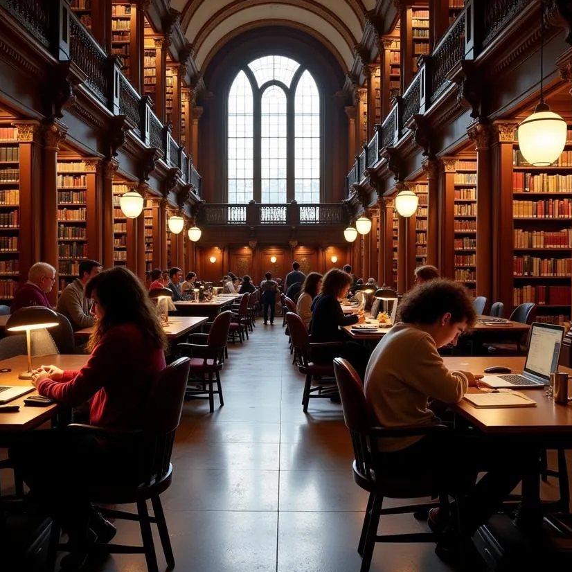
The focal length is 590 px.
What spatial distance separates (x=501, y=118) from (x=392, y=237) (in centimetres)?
642

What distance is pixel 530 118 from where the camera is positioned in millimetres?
4036

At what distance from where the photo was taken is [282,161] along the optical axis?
19.9m

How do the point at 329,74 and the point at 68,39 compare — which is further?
the point at 329,74

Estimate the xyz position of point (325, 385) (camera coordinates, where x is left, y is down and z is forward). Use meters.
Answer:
(-0.43, 1.06, 6.44)

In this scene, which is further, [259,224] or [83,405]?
[259,224]

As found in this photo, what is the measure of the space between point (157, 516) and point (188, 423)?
2.47m

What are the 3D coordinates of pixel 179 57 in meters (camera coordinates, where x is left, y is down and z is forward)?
(2.79, -5.97, 15.21)

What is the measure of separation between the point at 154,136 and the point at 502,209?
24.0 ft

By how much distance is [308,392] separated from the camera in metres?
5.34

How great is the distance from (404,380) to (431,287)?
403mm

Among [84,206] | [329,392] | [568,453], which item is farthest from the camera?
[84,206]

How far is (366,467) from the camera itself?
95.0 inches

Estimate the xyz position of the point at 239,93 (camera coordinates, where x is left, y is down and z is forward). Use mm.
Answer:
(1555, -6511, 19797)

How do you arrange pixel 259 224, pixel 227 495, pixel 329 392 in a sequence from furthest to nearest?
pixel 259 224 → pixel 329 392 → pixel 227 495

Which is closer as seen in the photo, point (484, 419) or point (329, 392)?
point (484, 419)

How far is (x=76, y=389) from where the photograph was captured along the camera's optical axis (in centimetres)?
225

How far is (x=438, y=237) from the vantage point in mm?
8622

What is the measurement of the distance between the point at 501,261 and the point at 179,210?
32.0 feet

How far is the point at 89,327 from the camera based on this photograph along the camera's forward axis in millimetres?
5218

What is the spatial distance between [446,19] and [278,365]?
17.9ft

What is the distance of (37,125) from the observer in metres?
6.20

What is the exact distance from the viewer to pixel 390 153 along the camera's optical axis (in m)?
10.6
